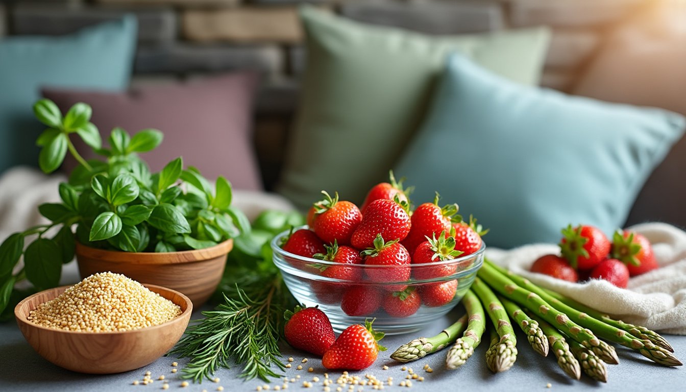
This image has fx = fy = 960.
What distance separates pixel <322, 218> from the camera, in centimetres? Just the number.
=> 89.7
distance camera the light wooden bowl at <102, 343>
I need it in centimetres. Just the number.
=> 79.7
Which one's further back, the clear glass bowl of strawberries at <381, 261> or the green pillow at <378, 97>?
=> green pillow
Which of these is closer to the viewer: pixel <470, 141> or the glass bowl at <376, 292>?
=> glass bowl at <376, 292>
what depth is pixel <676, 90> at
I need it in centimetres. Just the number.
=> 130.4
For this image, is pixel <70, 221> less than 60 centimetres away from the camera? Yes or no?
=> No.
